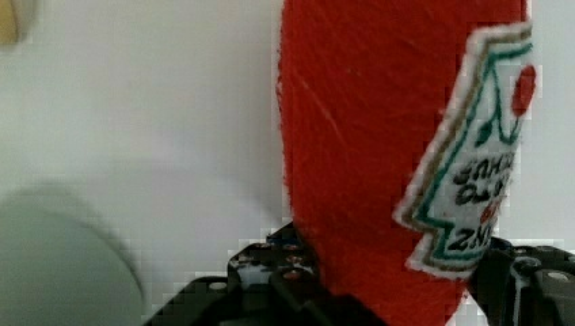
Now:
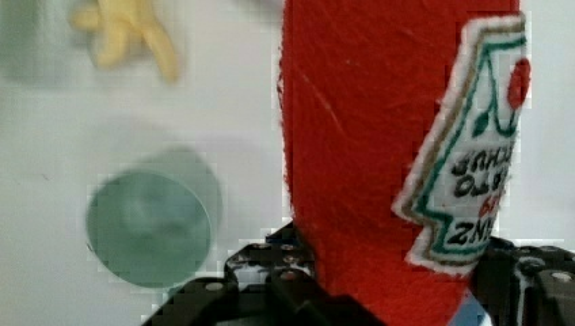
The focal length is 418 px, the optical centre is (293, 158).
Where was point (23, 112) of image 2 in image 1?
out of view
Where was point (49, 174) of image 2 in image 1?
out of view
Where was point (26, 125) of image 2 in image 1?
out of view
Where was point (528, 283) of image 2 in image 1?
on the gripper
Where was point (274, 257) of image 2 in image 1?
on the gripper
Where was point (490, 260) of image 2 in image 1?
on the gripper
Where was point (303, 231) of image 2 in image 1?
on the gripper
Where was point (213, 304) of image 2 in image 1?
on the gripper
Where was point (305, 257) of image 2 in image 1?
on the gripper
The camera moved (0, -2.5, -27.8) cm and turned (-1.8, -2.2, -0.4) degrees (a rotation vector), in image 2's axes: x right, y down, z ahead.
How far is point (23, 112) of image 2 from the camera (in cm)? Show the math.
Match in image 1: out of view, so can't triangulate
Depth by eye ≈ 44.7 cm
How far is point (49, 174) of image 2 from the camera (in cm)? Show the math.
Match in image 1: out of view, so can't triangulate
Depth by eye ≈ 44.1 cm
